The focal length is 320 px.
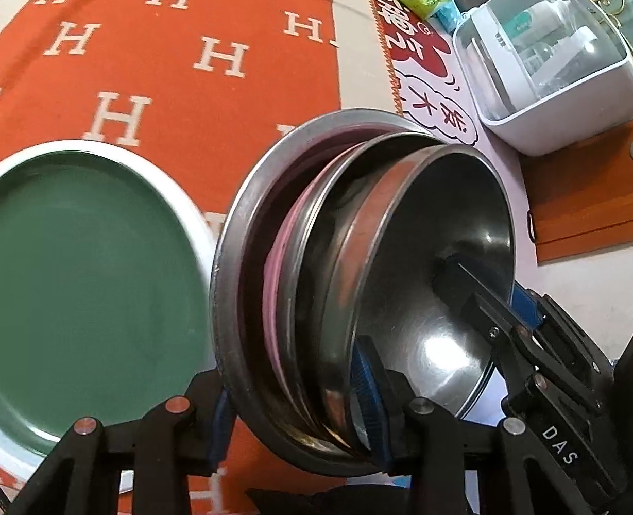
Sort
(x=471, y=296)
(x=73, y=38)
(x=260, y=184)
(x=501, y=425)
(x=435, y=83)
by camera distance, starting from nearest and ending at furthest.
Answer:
(x=501, y=425), (x=260, y=184), (x=471, y=296), (x=73, y=38), (x=435, y=83)

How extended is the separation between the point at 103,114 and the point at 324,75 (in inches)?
8.07

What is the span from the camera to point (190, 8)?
8.82 inches

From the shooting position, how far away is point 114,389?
142mm

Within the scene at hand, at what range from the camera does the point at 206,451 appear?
0.063 meters

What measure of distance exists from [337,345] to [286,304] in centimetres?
1.9

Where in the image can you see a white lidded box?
(550, 66)

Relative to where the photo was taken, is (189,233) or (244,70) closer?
(189,233)

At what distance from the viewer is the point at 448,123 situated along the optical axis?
36.2cm

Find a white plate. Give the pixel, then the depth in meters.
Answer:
[66, 278], 0.143 meters

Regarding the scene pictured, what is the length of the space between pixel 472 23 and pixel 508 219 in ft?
1.597

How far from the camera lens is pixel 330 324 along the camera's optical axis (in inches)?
3.41

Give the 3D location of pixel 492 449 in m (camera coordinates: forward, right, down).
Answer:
(0.063, 0.047, 0.049)

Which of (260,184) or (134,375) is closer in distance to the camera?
(260,184)

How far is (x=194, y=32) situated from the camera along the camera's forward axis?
22.2 cm

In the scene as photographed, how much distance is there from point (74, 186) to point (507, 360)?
0.796ft

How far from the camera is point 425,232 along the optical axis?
14.0 centimetres

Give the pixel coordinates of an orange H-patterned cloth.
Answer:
(194, 46)

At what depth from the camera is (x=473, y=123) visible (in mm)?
398

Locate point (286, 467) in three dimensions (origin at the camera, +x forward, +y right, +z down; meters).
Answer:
(0.193, -0.019, 0.151)
